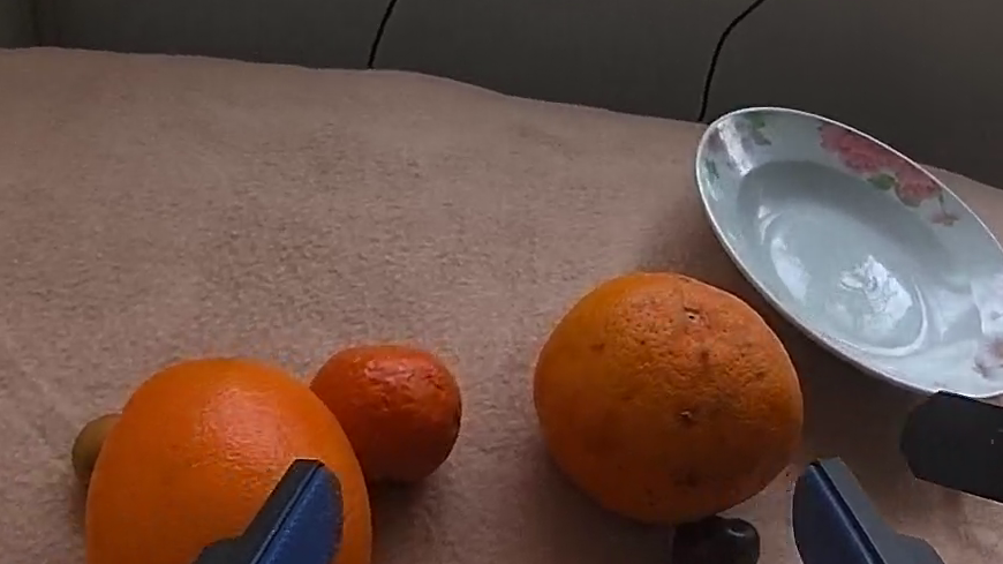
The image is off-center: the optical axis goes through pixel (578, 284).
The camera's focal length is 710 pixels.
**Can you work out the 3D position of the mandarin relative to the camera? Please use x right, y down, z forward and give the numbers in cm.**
(-4.4, 3.2, 16.5)

